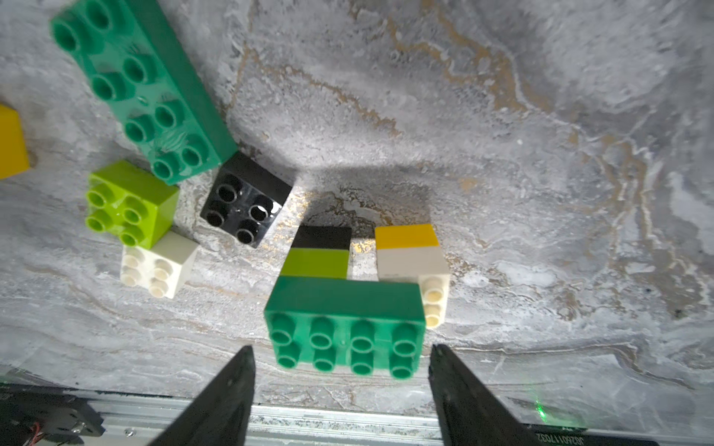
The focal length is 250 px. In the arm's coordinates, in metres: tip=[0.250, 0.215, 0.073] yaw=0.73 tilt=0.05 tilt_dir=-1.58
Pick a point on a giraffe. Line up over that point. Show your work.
Giraffe: pixel (343, 308)
Where the gripper would land: (348, 343)
Error right in the picture ~ -0.002 m
Error up in the picture ~ 0.014 m
Picture right, in the arm's axes = (cos(yaw), sin(yaw)) = (cos(0.73), sin(0.73)) = (0.745, 0.667)
Picture up, in the arm's axes = (-sin(yaw), cos(yaw)) = (-0.667, 0.745)
Move = error right * picture right + error up * picture up = -0.002 * (0.745, 0.667) + 0.014 * (-0.667, 0.745) = (-0.011, 0.009) m
Target = tip + move = (0.250, 0.215) + (-0.011, 0.009) = (0.239, 0.224) m
Distance to move = sqrt((-0.011)**2 + 0.009**2) = 0.014 m
Lined up already (within 0.02 m)? 0.014 < 0.02, so yes
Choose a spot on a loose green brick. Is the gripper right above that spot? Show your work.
Loose green brick: pixel (143, 89)
Where the gripper would land: (348, 343)
Error right in the picture ~ -0.083 m
Error up in the picture ~ 0.085 m
Picture right, in the arm's axes = (cos(yaw), sin(yaw)) = (cos(0.73), sin(0.73)) = (0.745, 0.667)
Picture up, in the arm's axes = (-sin(yaw), cos(yaw)) = (-0.667, 0.745)
Move = error right * picture right + error up * picture up = -0.083 * (0.745, 0.667) + 0.085 * (-0.667, 0.745) = (-0.119, 0.008) m
Target = tip + move = (0.250, 0.215) + (-0.119, 0.008) = (0.131, 0.223) m
Distance to move = sqrt((-0.119)**2 + 0.008**2) = 0.119 m
Lined up (within 0.02 m)? 0.119 >= 0.02, so no
